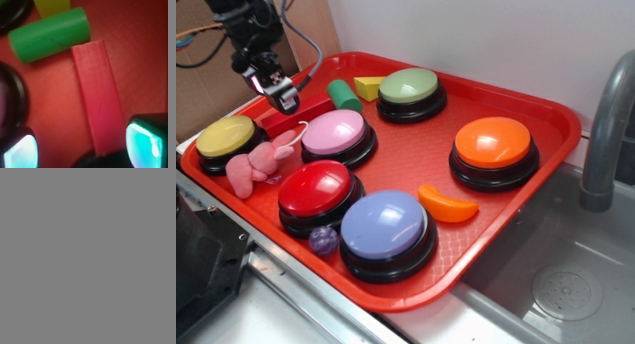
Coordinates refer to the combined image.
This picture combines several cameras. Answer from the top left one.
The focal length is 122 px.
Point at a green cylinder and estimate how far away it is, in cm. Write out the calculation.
Pixel: (50, 35)
Edge pixels: (44, 18), (56, 53)
Apparent size = sqrt((56 - 44)^2 + (53 - 18)^2) = 37 px
Real size: about 2.9 cm
Distance from the camera = focal length * real size / apparent size = 122 * 2.9 / 37 = 9.6 cm
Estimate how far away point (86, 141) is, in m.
0.108
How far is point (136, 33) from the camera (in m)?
0.119
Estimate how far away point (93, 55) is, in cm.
10.1
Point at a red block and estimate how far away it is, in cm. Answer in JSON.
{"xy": [98, 103], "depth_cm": 9.8}
